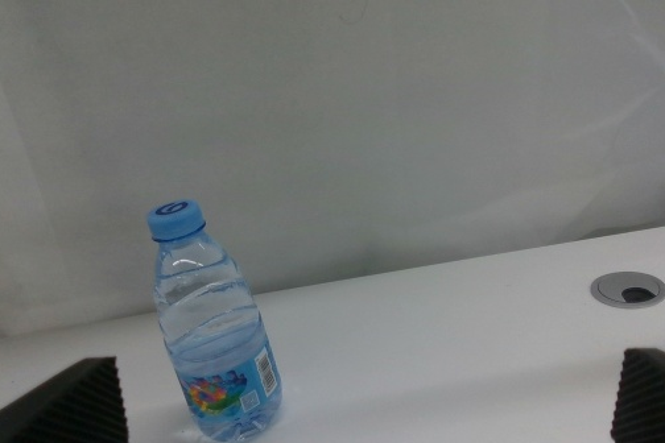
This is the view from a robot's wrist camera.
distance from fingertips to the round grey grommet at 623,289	0.434 m.
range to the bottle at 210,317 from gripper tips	0.266 m.
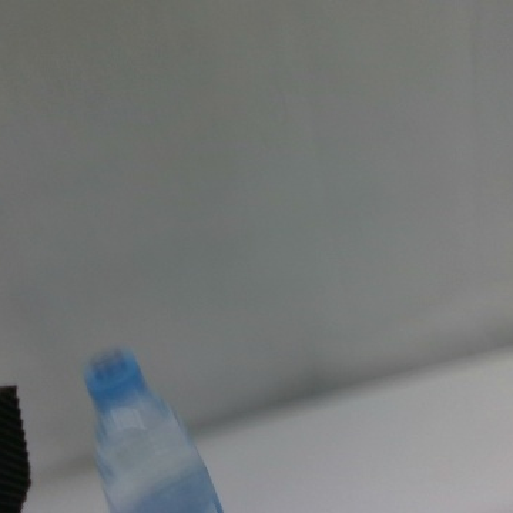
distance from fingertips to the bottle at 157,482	0.282 m.
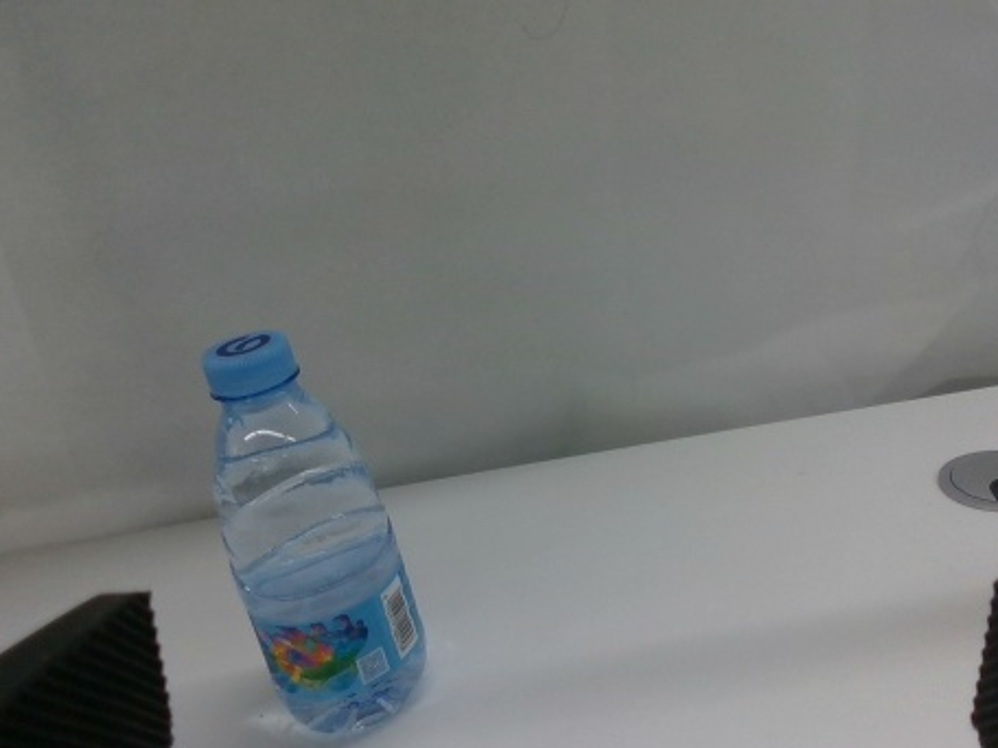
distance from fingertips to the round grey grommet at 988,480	0.434 m.
